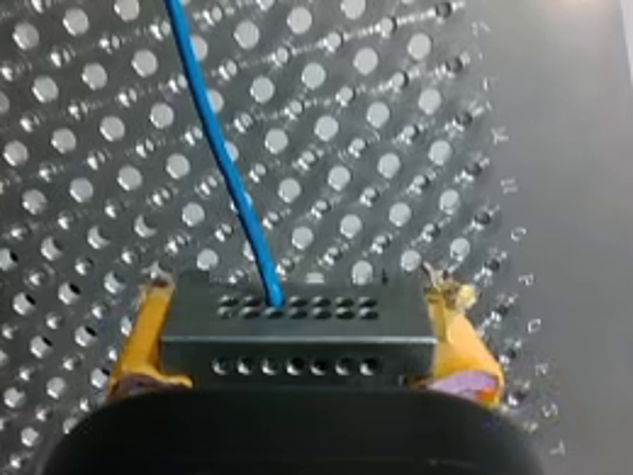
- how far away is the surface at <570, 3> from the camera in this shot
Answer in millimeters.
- 289 millimeters
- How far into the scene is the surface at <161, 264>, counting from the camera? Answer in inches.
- 11.9 inches
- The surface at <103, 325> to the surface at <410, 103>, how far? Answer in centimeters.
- 15.6 centimeters
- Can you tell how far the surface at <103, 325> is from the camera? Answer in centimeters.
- 30.7 centimeters
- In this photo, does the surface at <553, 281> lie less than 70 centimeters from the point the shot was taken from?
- Yes
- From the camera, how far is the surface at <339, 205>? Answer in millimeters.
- 297 millimeters
